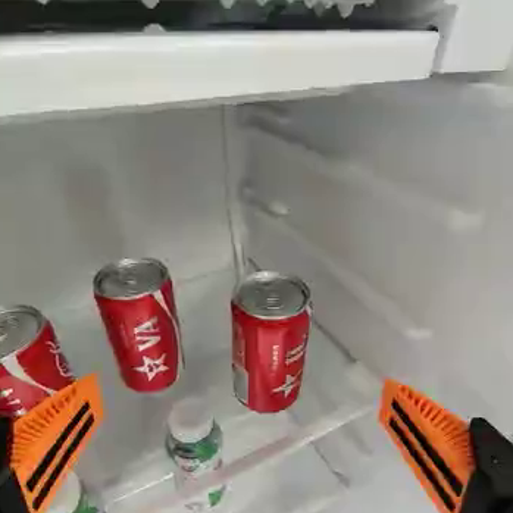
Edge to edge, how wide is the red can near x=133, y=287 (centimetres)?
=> around 5.2 centimetres
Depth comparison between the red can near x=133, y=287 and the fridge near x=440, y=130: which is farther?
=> the red can
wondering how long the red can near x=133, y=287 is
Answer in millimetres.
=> around 109 millimetres
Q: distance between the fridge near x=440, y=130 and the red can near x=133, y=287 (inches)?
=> around 8.5 inches
